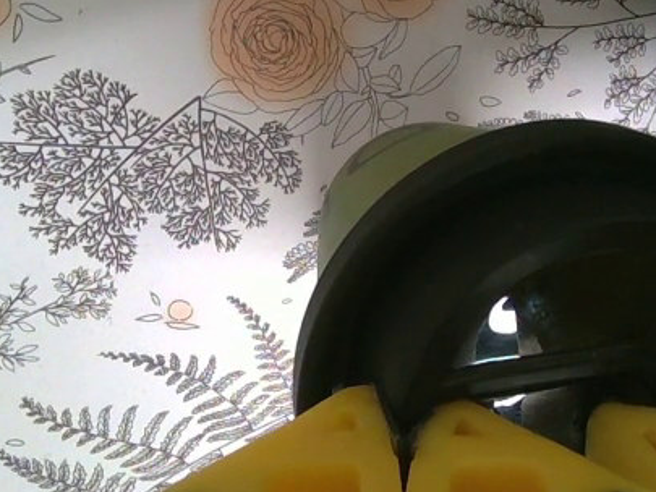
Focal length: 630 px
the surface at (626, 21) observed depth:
192 mm
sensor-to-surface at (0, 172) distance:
189 mm
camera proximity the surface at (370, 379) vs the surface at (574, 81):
the surface at (370, 379)
